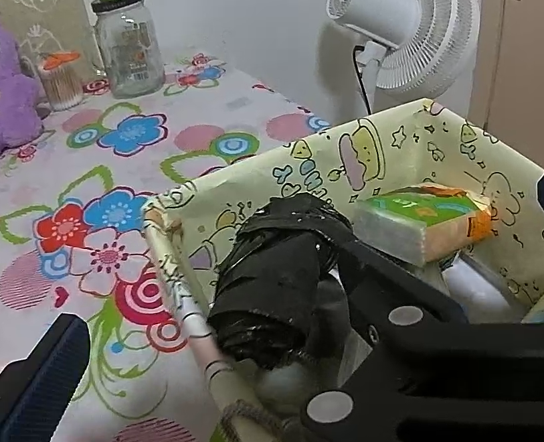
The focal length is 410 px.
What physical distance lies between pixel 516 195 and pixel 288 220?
0.137 m

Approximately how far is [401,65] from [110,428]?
716 mm

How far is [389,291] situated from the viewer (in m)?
0.095

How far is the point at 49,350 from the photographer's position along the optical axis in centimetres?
9.0

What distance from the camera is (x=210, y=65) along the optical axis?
57.5 centimetres

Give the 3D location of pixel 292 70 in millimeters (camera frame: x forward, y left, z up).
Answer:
(818, -46, 311)

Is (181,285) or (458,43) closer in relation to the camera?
(181,285)

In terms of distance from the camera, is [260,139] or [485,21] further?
[485,21]

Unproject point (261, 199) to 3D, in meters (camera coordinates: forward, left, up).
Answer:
(0.220, 0.006, 0.011)

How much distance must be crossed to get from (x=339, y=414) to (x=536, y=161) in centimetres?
130.1

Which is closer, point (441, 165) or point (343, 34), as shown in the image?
point (441, 165)

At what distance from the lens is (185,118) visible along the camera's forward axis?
0.456m

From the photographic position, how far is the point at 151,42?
0.492 meters

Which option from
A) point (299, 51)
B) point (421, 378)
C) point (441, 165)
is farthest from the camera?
point (299, 51)

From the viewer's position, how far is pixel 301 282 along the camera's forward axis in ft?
0.497

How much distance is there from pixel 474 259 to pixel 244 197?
16.0cm

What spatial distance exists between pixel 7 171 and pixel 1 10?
0.873 feet

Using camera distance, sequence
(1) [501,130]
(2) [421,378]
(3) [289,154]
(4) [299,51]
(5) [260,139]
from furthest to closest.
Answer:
(1) [501,130] → (4) [299,51] → (5) [260,139] → (3) [289,154] → (2) [421,378]

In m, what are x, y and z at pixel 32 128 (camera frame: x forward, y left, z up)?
(0.459, 0.308, 0.119)

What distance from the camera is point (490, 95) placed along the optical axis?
3.649 feet

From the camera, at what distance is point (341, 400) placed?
65mm

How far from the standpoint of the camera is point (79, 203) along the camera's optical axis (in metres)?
0.360

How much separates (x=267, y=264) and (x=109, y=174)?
0.289m
